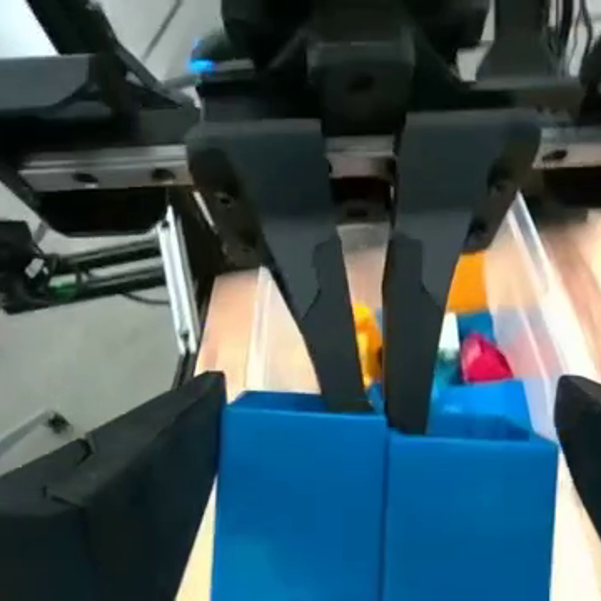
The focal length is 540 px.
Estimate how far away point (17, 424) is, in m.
1.572
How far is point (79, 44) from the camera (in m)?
0.434
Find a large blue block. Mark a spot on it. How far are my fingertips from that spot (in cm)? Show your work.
Where the fingertips would meet: at (395, 396), depth ≈ 10.9 cm
Large blue block: at (469, 473), depth ≈ 9.7 cm
Forward = object depth - fingertip depth = 9.7 - 10.9 = -1.2 cm
Right of the fingertips ≈ 1.2 cm
Down from the fingertips ≈ 1.2 cm
Distance = sqrt(forward^2 + right^2 + down^2) = sqrt((-1.2)^2 + 1.2^2 + 1.2^2) = 2.1 cm
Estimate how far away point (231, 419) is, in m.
0.100
